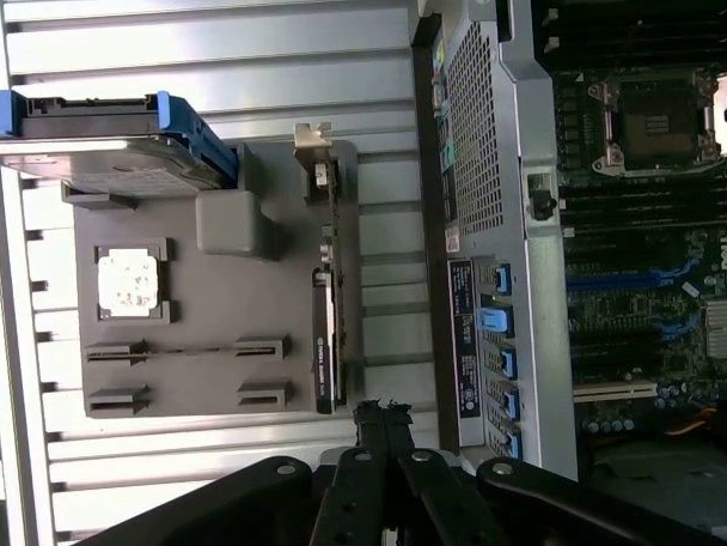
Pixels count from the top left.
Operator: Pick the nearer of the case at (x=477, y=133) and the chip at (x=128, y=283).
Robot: the case
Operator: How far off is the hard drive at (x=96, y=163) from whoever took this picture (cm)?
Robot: roughly 23.8 cm
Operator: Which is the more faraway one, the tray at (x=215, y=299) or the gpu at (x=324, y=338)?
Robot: the tray
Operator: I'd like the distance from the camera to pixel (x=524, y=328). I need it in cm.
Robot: roughly 21.2 cm
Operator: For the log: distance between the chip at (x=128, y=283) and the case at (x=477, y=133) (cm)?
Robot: roughly 26.4 cm
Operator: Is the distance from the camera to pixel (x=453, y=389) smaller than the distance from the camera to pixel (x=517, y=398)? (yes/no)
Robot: no
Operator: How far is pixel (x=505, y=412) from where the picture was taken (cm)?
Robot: roughly 24.0 cm
